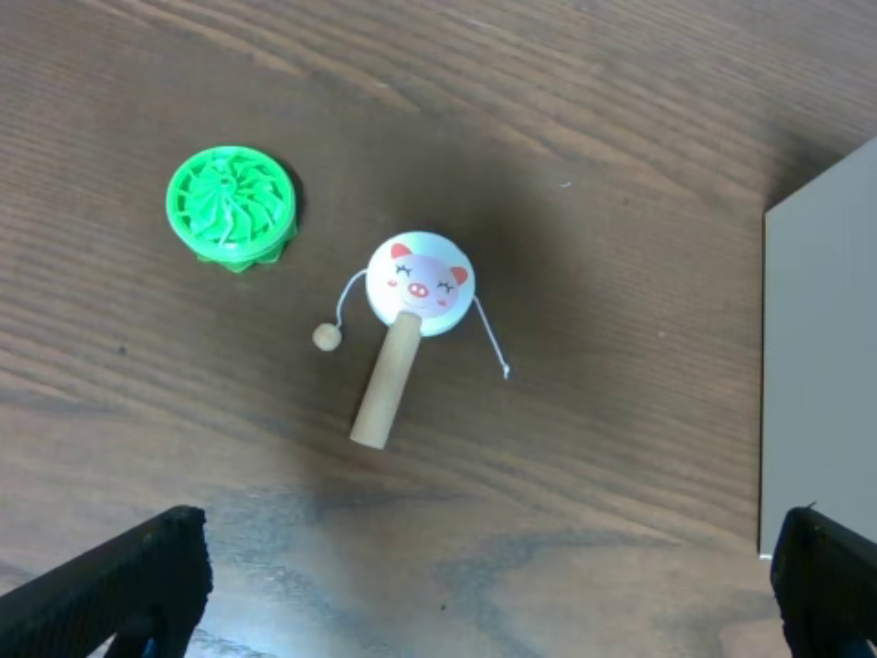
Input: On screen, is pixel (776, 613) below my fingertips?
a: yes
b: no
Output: a
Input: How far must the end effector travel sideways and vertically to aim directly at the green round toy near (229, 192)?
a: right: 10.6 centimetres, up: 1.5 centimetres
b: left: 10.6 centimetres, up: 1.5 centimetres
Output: b
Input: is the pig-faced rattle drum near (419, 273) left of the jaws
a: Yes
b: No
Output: a
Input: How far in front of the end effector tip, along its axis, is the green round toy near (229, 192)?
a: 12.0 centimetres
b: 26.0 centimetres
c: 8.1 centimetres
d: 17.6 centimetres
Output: d
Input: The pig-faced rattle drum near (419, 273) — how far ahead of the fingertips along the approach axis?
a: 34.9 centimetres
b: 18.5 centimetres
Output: b
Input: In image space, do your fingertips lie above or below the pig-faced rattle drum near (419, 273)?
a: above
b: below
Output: b
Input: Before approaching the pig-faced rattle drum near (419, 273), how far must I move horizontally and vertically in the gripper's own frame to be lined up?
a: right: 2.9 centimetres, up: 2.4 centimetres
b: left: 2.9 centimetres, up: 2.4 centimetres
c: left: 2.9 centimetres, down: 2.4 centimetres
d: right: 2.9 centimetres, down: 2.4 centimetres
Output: c
